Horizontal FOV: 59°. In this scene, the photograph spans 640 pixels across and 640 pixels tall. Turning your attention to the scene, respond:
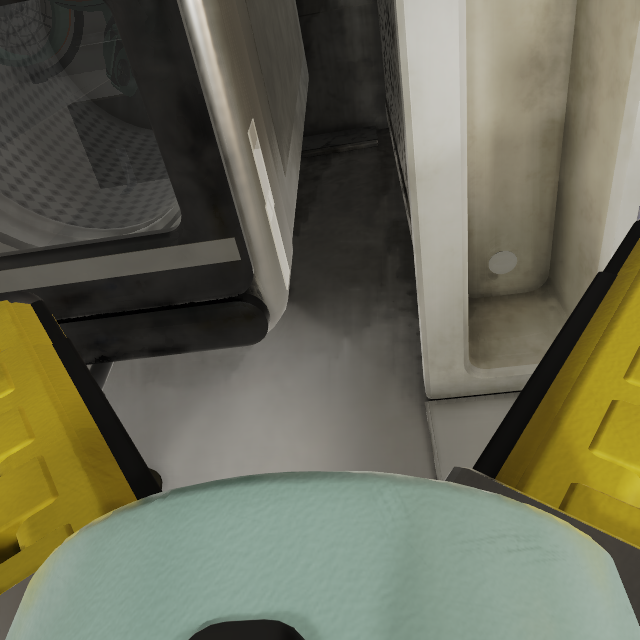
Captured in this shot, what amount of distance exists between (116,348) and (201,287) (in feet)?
0.42

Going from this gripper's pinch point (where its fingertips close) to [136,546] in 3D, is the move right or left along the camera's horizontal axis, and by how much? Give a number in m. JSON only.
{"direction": "left", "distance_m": 0.017}

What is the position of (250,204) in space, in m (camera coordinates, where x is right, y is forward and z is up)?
(-0.065, 0.526, 0.107)

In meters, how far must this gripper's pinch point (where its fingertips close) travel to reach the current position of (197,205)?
0.41

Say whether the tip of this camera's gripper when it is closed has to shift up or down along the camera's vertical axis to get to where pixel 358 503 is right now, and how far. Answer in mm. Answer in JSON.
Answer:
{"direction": "down", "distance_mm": 16}

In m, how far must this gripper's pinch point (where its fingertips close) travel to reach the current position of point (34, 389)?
0.06

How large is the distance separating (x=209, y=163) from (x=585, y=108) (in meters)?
0.34

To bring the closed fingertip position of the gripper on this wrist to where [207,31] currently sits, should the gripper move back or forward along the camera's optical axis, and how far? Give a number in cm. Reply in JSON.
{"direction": "forward", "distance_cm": 32.6}

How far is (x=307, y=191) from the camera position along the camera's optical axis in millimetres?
1145

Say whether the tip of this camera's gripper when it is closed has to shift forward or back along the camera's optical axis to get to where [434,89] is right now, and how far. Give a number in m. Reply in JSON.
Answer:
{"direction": "forward", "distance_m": 0.319}

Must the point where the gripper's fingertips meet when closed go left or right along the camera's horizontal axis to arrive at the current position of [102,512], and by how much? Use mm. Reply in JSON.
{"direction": "left", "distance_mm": 29}

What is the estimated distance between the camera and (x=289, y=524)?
0.04 metres

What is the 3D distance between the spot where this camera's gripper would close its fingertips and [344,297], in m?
0.73

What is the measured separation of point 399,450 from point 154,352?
0.938 ft

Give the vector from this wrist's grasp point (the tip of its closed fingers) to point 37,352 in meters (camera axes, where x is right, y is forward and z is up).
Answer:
(-0.051, -0.022, -0.007)

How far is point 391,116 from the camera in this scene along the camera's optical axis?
3.741 ft

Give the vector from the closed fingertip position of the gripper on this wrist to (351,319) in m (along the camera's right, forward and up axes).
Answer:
(0.043, 0.691, -0.001)

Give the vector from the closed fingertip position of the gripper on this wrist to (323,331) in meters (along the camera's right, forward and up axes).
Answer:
(0.003, 0.681, -0.018)

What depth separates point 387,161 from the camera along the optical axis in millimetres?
1188

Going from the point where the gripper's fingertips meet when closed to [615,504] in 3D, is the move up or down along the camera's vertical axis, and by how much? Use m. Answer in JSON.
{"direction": "down", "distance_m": 0.021}
